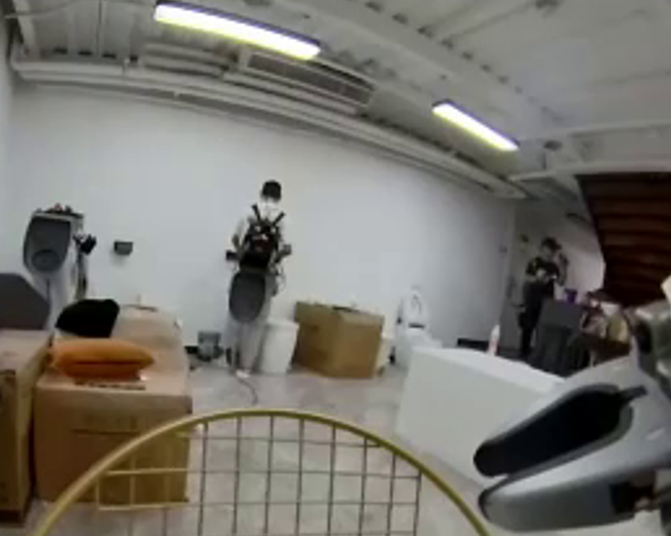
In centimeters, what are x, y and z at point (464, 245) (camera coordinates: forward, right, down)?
(557.5, 170.6, -31.8)

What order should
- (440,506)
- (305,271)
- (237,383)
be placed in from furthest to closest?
(305,271), (237,383), (440,506)

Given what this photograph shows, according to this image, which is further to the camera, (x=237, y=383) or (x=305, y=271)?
(x=305, y=271)

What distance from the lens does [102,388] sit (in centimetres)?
104.0

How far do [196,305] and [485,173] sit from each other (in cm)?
380.9

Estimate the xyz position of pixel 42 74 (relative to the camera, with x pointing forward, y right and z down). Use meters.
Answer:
(2.574, -2.178, -1.774)

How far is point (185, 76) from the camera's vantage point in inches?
123.42

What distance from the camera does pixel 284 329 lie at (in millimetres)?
3405

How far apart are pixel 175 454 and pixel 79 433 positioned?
0.346 meters

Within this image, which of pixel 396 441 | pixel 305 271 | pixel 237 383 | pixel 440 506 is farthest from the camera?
pixel 305 271

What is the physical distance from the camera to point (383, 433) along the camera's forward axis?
2462 mm

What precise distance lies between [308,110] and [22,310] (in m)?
3.141

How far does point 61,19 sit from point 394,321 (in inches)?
178.77

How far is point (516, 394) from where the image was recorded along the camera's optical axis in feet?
6.324

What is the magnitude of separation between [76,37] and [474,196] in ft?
16.185

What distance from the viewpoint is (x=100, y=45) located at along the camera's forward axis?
2970 millimetres

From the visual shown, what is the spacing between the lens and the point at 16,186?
2644 mm

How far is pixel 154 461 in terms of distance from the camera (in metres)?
1.097

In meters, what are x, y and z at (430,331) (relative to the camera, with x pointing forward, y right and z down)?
(5.315, 1.248, 0.789)

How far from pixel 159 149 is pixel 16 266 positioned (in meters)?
1.686

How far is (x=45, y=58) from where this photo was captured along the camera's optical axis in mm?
2752

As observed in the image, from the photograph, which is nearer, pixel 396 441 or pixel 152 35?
pixel 396 441

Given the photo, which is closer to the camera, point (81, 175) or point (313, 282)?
point (81, 175)
